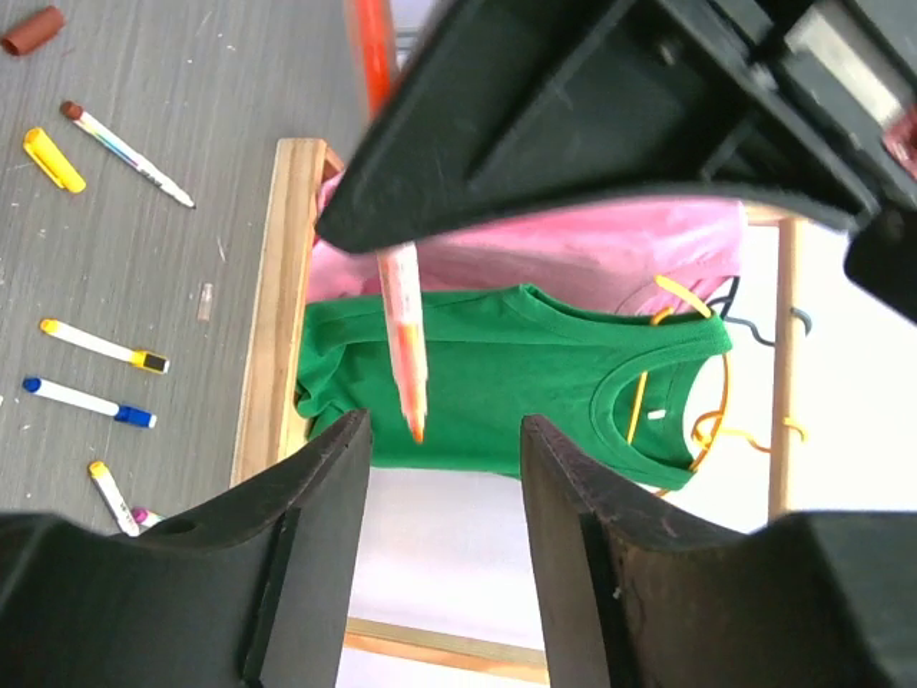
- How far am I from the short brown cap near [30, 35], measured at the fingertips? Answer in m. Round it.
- 0.36 metres
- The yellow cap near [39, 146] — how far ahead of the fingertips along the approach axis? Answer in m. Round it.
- 0.23 metres
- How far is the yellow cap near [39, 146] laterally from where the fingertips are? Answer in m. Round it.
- 0.24 metres left
